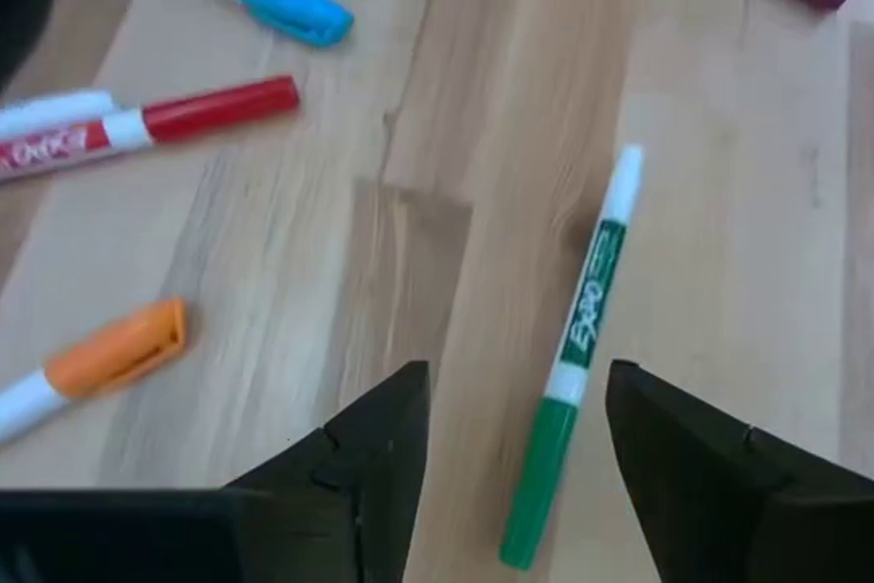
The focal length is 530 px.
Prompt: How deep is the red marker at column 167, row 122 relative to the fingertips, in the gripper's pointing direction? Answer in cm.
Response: roughly 7.4 centimetres

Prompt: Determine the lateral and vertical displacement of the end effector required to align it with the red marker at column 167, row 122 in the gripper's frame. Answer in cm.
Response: left: 10.6 centimetres, up: 5.1 centimetres

